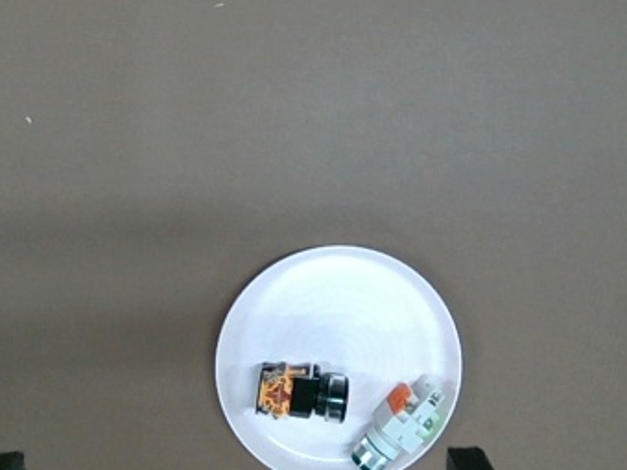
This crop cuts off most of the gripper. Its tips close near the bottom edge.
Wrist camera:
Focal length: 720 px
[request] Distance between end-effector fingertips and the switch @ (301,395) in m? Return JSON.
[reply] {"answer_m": 0.366}
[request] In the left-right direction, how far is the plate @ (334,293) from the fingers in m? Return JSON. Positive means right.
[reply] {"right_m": 0.054}
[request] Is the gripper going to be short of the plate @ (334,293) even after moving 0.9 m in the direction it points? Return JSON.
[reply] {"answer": false}
